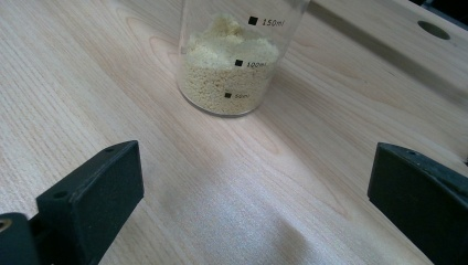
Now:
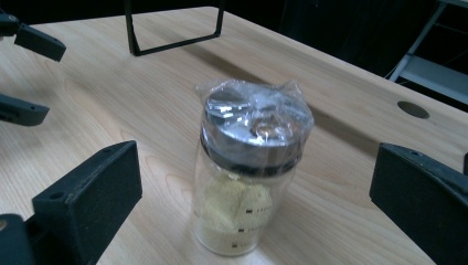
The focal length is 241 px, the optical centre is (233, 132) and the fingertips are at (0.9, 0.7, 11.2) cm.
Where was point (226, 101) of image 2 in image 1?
out of view
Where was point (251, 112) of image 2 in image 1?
out of view
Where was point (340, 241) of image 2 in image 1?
[345, 123]
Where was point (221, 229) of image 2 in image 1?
[213, 66]
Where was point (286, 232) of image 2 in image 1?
[286, 106]
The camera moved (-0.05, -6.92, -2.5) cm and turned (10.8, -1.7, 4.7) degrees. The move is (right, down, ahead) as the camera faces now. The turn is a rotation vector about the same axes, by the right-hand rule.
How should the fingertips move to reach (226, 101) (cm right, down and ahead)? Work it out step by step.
Same point in image 1: out of view, so can't triangulate
Depth by eye ≈ 12.1 cm
Right of the camera = (x - centre x) · depth / focal length = (226 - 233) · 12.1 / 241 = -0.4 cm
Down from the camera = (y - centre y) · depth / focal length = (101 - 132) · 12.1 / 241 = -1.6 cm
Offset = (right, down, depth) - fingertips = (-0.4, -1.6, 12.1) - (0.9, 0.7, 11.2) = (-1.3, -2.3, 0.9) cm
Between the fingers? no
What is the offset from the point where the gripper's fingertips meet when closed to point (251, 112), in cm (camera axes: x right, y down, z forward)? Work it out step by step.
Same point in image 1: out of view, so can't triangulate
Depth by eye ≈ 11.5 cm
Right of the camera = (x - centre x) · depth / focal length = (251 - 233) · 11.5 / 241 = 0.9 cm
Down from the camera = (y - centre y) · depth / focal length = (112 - 132) · 11.5 / 241 = -1.0 cm
Offset = (right, down, depth) - fingertips = (0.9, -1.0, 11.5) - (0.9, 0.7, 11.2) = (0.0, -1.7, 0.3) cm
Between the fingers? maybe
